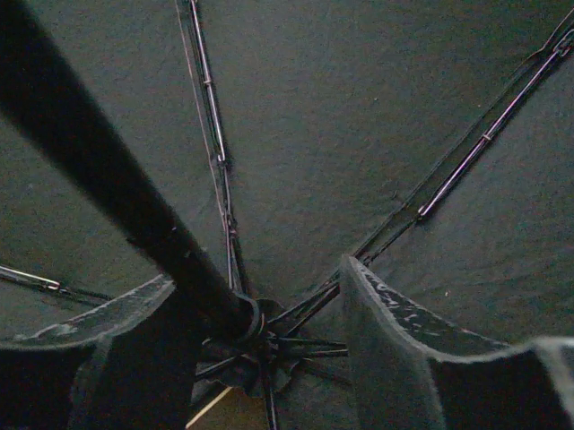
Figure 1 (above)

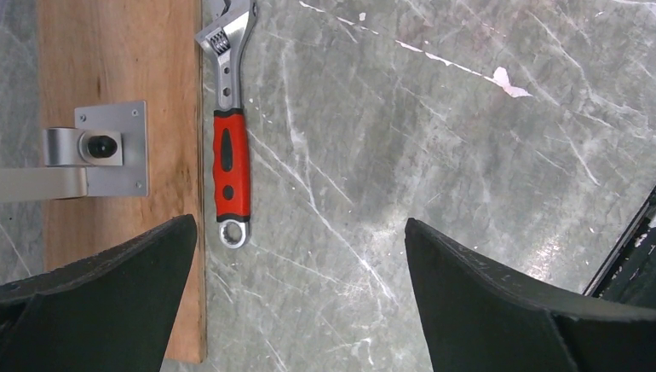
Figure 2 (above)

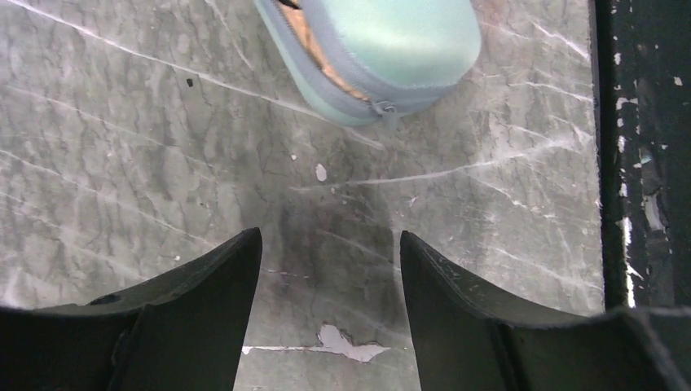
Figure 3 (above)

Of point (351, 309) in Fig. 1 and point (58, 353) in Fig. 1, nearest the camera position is point (58, 353) in Fig. 1.
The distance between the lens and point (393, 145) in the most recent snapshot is 17 cm.
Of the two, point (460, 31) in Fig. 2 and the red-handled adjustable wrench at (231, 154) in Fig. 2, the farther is the red-handled adjustable wrench at (231, 154) in Fig. 2.
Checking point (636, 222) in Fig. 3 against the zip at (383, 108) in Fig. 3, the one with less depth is the zip at (383, 108) in Fig. 3.
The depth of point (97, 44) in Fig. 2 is 39 cm.
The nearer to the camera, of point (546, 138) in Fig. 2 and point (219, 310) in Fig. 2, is point (546, 138) in Fig. 2.
